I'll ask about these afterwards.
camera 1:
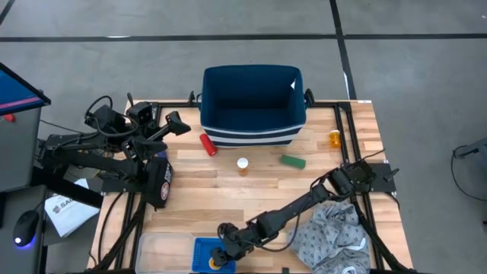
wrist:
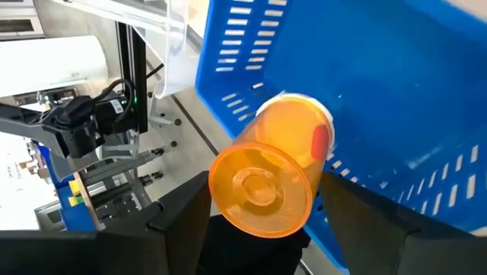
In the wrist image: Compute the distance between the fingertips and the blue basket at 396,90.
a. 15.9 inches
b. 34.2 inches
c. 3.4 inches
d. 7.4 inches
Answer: c
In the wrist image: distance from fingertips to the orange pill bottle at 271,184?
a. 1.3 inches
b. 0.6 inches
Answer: b
